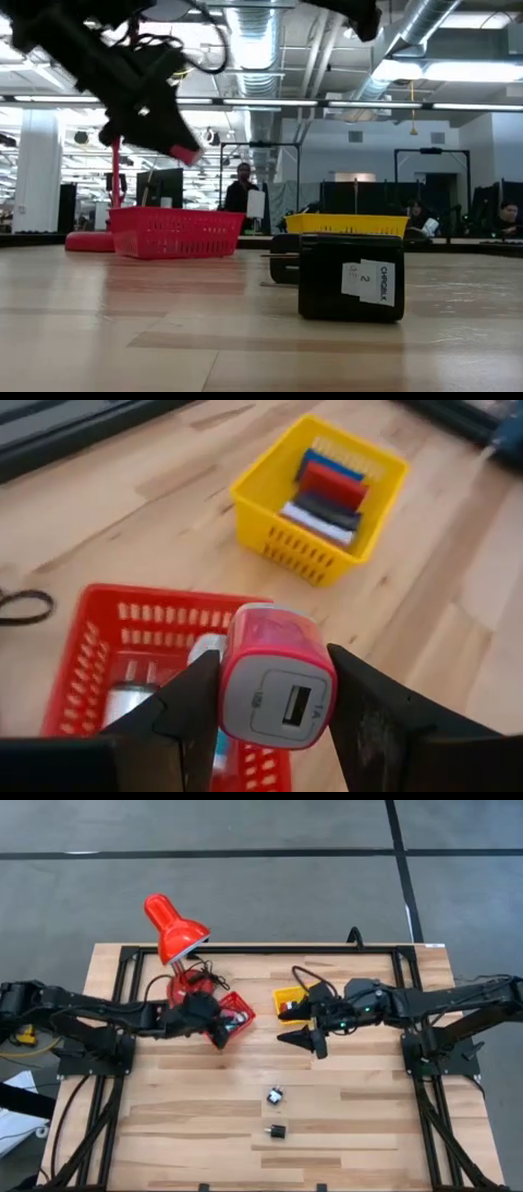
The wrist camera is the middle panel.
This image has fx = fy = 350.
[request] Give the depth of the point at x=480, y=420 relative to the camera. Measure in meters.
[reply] 0.521
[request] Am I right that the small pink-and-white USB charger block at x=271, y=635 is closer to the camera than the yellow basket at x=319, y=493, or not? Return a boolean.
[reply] True
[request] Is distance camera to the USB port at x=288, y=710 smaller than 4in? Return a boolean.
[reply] True
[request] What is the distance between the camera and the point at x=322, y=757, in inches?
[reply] 9.0
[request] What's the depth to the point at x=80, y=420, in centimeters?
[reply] 33.0
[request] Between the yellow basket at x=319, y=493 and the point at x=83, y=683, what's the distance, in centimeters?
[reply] 26.4
